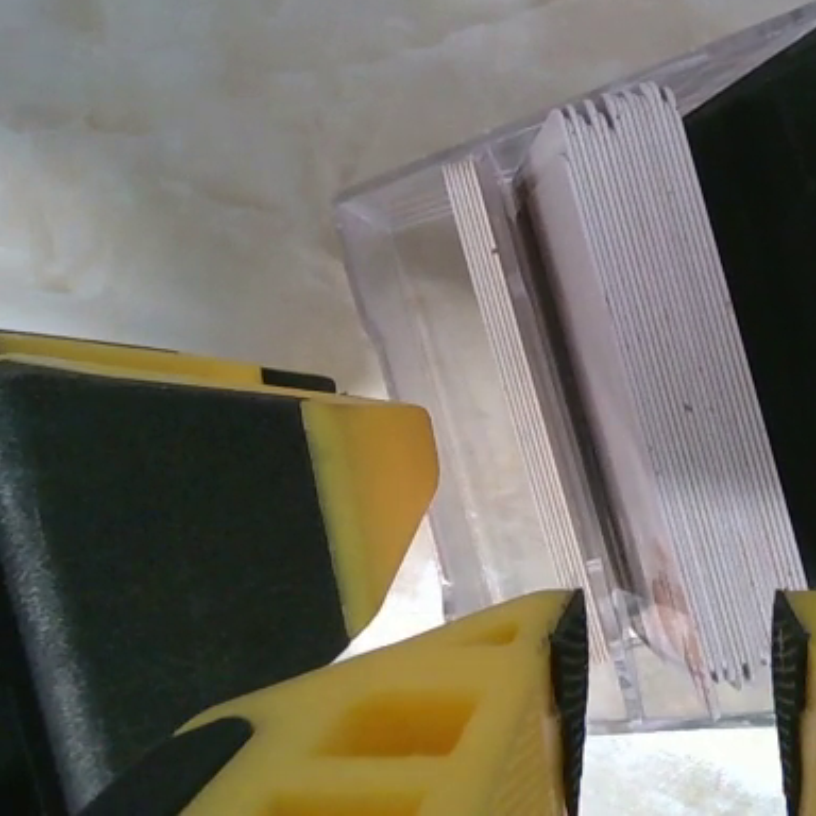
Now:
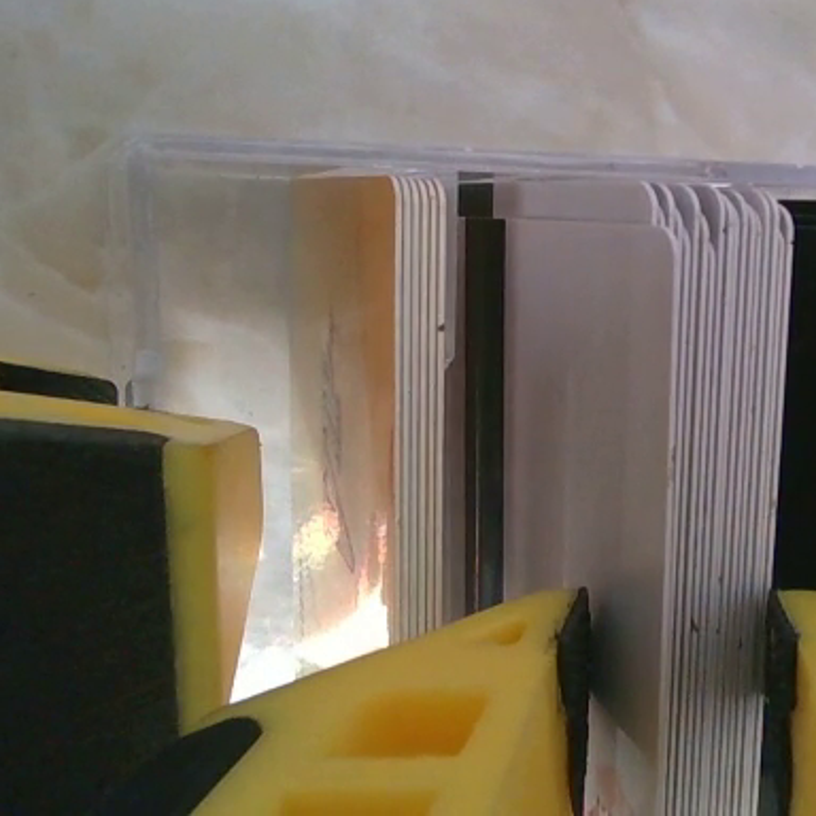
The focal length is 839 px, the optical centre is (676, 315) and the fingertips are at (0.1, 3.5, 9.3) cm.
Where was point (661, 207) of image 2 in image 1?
[567, 118]
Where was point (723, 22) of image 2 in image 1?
out of view
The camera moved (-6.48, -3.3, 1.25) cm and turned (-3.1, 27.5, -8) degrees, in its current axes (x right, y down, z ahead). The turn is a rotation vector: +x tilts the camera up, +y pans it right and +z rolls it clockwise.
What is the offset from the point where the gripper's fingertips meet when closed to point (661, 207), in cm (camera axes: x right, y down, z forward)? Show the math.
Match in image 1: (567, 118)
Lens distortion: small
Without the rotation = (567, 118) rotated by (3.1, -27.5, 8) degrees = (128, -25)
Parallax in x = 128 - 661 = -533 px
Pixels from centre = 128 - 676 = -548 px
Depth = (focal length × move right - pixels from centre × move ahead) / parallax = (839 × (-6.48) - (-548) × 1.25) / (-533) = (-5436.72 - (-685)) / (-533) = -4751.72 / (-533) = 8.9 cm
Right of the camera = (x - centre x) × depth / focal length = (661 - 676) × 8.9 / 839 = -0.2 cm
Down from the camera = (y - centre y) × depth / focal length = (207 - 315) × 8.9 / 839 = -1.1 cm
Offset = (right, down, depth) - fingertips = (-0.2, -1.1, 8.9) - (0.1, 3.5, 9.3) = (-0.3, -4.6, -0.4) cm
Between the fingers? no
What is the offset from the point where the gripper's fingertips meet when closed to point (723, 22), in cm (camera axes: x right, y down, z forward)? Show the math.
Match in image 1: out of view, so can't triangulate
Depth ≈ 15.1 cm
Right of the camera = (x - centre x) × depth / focal length = (723 - 676) × 15.1 / 839 = 0.8 cm
Down from the camera = (y - centre y) × depth / focal length = (22 - 315) × 15.1 / 839 = -5.3 cm
Offset = (right, down, depth) - fingertips = (0.8, -5.3, 15.1) - (0.1, 3.5, 9.3) = (0.7, -8.8, 5.8) cm
Between the fingers? no
